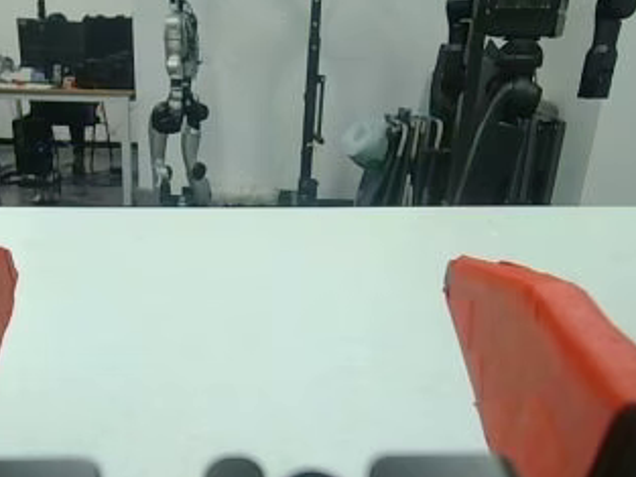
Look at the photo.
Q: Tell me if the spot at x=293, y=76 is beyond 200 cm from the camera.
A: Yes.
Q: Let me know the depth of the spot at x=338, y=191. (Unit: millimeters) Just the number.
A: 3971
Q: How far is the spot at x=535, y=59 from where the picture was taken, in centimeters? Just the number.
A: 251.6
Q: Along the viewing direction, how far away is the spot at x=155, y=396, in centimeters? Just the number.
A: 28.6
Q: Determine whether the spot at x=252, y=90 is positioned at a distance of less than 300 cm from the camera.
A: No.
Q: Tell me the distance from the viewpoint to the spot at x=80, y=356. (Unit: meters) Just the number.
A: 0.326
